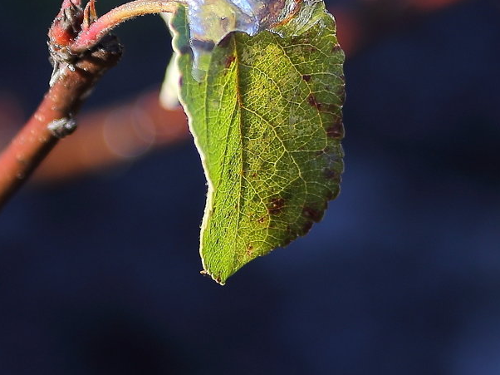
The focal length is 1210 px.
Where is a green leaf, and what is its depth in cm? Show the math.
Pixel: (264, 135)
Edges: (223, 282), (305, 5)
Size in the image = sqrt((305 - 223)**2 + (282 - 5)**2) = 289 px
True size ~ 3.0 cm
Distance from the camera = focal length * true size / size in the image = 1210 * 3.0 / 289 = 12.6 cm
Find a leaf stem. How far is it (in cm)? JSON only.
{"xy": [121, 17], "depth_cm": 11.7}
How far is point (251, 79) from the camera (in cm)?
12.6
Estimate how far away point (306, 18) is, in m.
0.12
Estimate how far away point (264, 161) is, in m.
0.13
